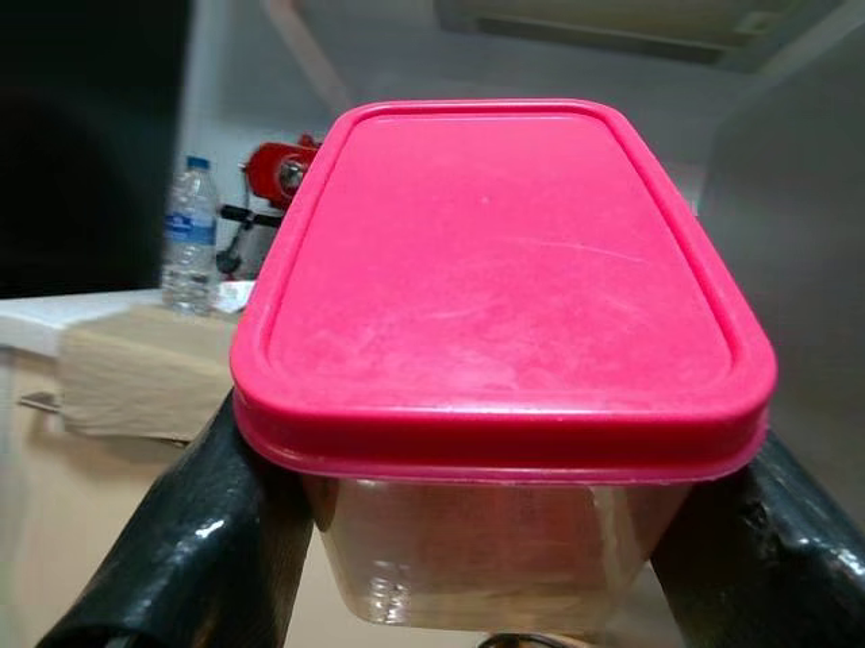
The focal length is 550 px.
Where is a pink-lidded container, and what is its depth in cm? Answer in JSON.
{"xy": [500, 350], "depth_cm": 6.2}
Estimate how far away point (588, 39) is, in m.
0.918
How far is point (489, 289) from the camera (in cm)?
7.0
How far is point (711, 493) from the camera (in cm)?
6.5
